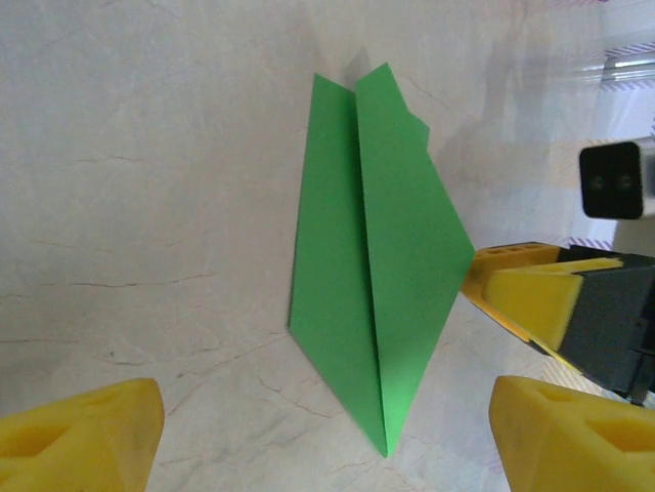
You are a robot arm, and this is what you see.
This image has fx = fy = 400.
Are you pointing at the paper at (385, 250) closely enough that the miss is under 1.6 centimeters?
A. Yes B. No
B. No
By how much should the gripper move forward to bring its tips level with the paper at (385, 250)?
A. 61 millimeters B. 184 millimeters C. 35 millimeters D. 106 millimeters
D. 106 millimeters
